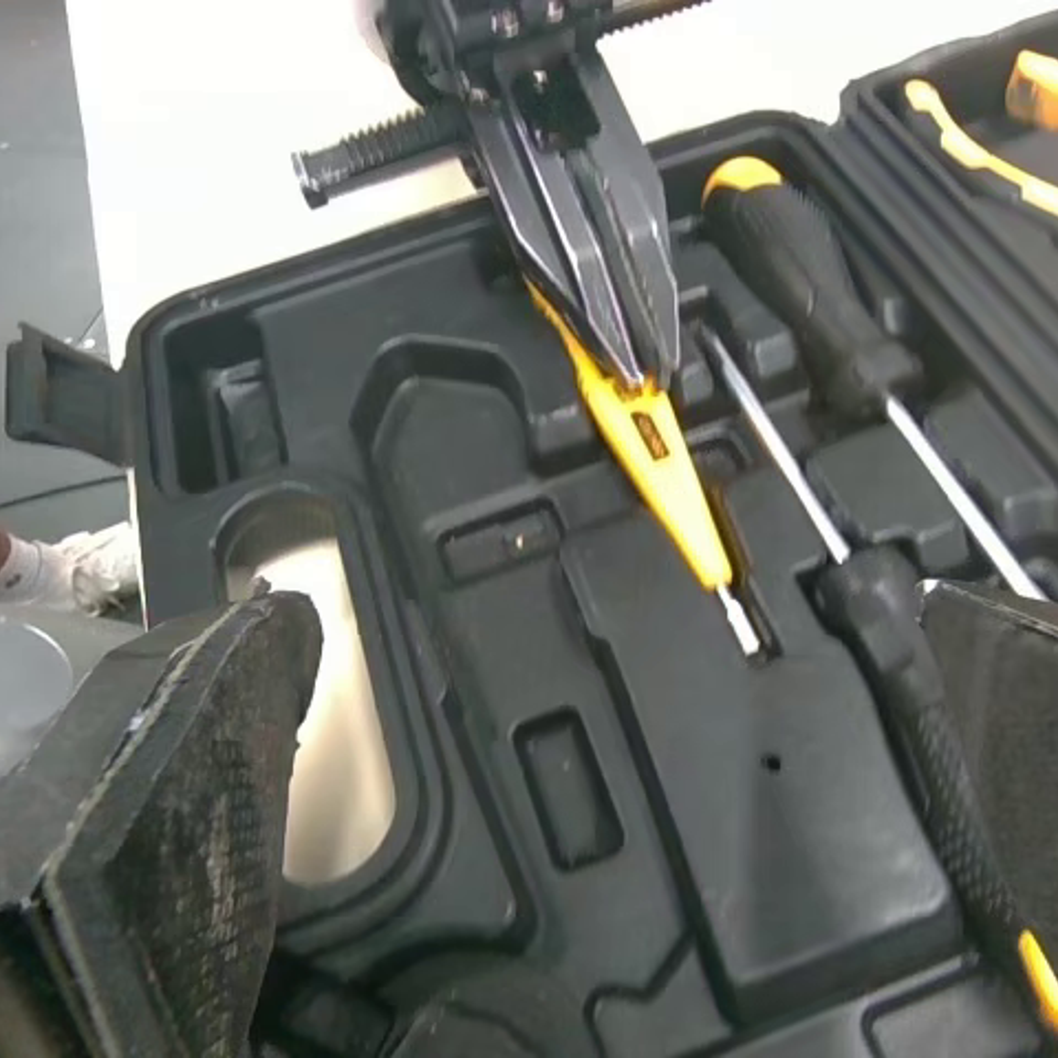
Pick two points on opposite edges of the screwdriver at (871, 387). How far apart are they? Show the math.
Physical size ≈ 1.9 cm
Endpoints: (838, 411), (914, 359)
Size in the image = √((914 − 838)² + (411 − 359)²) = 92 px
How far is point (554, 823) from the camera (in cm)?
16.1
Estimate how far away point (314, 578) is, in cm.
19.5
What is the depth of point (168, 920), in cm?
6.1
